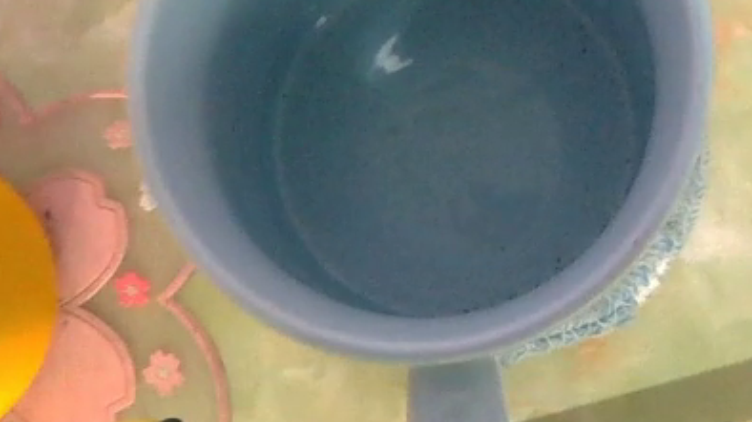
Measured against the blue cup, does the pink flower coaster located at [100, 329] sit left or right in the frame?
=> Left
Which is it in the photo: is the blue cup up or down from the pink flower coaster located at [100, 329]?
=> Up
